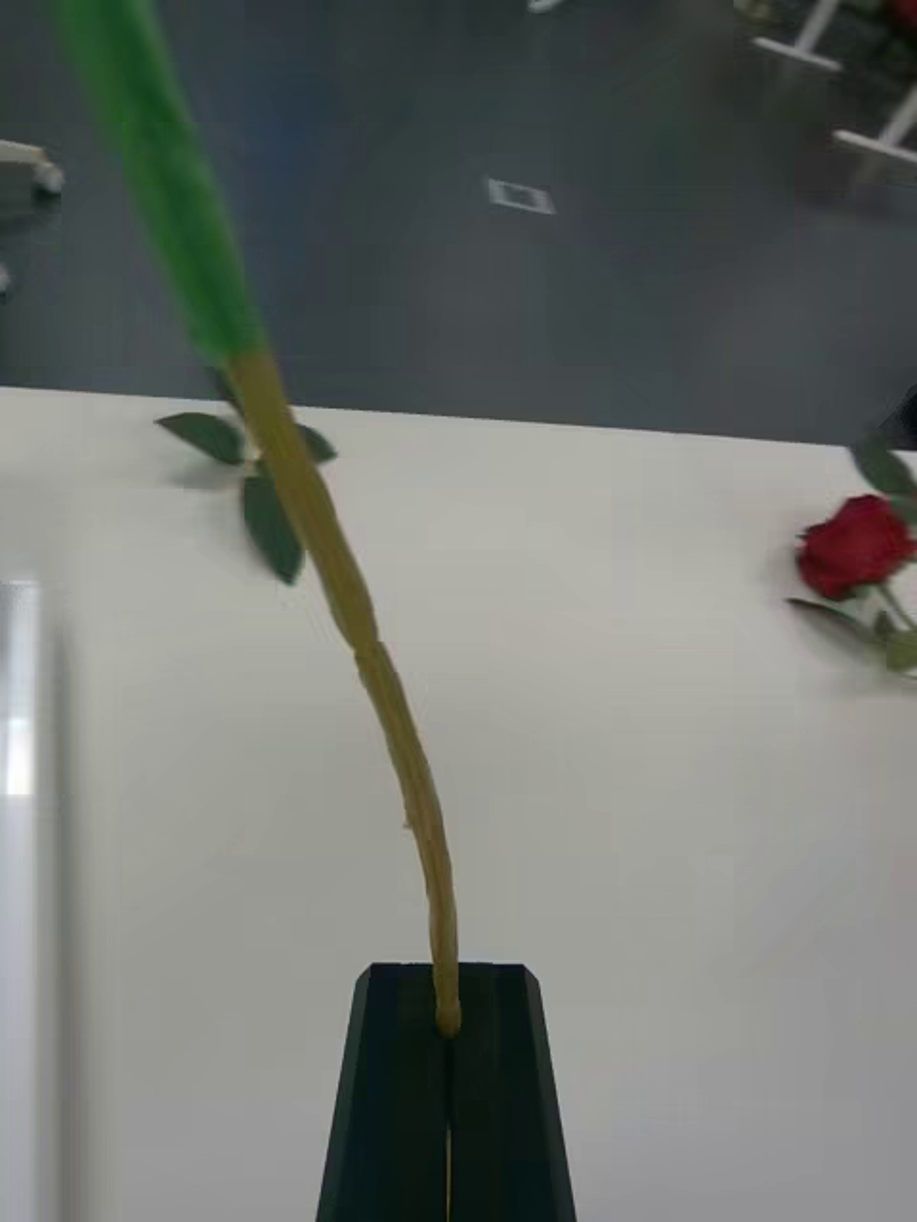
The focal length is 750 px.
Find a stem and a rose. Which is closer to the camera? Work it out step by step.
Stem: pixel (889, 596), depth ≈ 60.4 cm
Rose: pixel (860, 541), depth ≈ 54.5 cm
Comparison: 54.5 < 60.4
Closer: rose
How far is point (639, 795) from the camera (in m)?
0.436
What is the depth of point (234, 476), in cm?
48.1
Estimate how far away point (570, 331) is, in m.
2.031
